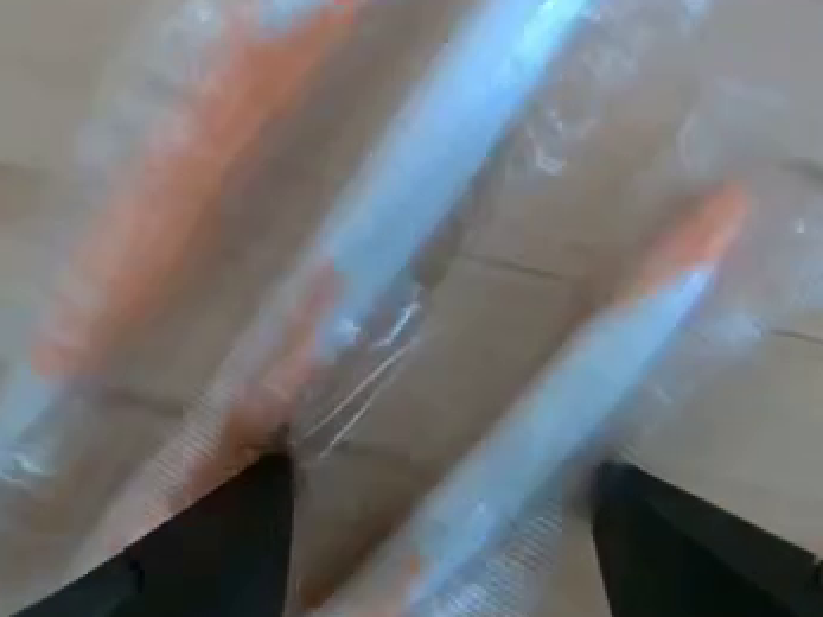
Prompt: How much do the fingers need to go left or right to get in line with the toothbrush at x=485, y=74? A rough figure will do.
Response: right: 3 millimetres

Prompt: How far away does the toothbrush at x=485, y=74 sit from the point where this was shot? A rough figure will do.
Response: 93 millimetres

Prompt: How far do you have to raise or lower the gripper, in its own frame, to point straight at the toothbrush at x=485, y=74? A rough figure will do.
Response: up: 55 millimetres

